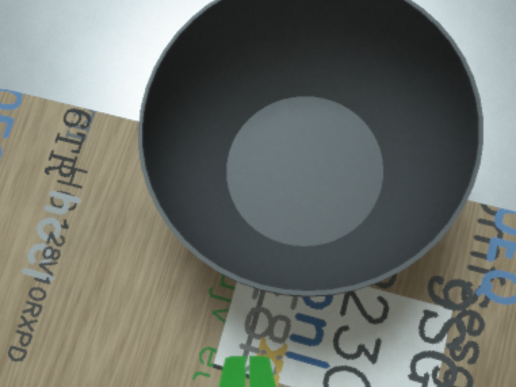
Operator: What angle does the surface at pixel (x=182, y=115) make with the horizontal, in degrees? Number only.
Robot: 67
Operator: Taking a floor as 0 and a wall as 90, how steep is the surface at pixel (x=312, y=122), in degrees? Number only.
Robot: 0
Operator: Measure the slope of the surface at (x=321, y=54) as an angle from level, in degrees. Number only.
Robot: 54
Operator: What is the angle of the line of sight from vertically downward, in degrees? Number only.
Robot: 15
